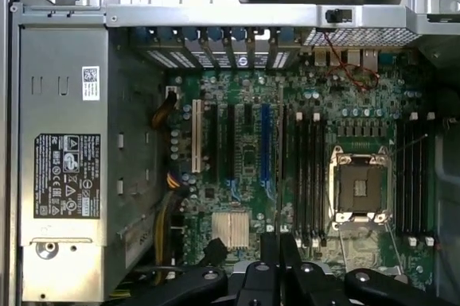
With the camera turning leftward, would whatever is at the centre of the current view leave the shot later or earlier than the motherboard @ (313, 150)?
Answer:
Later
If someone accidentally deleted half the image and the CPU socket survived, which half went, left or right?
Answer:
Left
